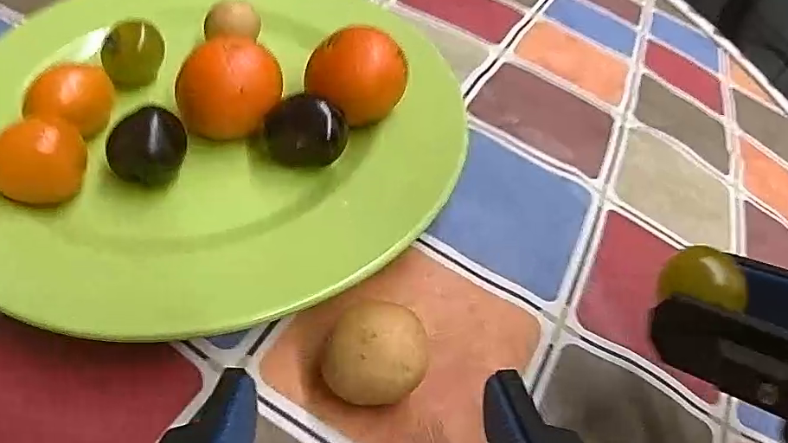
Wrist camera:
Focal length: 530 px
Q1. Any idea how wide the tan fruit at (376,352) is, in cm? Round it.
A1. roughly 3 cm

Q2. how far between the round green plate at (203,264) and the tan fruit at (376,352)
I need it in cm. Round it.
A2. roughly 6 cm

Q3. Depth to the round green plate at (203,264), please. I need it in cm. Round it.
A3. roughly 15 cm

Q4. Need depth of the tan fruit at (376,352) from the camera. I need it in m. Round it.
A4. roughly 0.13 m

